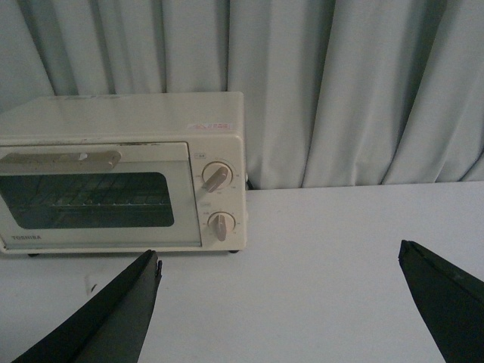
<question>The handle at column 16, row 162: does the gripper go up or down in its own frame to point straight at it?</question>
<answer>down</answer>
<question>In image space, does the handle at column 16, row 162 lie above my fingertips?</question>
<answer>yes</answer>
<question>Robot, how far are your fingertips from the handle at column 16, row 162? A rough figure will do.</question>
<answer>35 cm</answer>
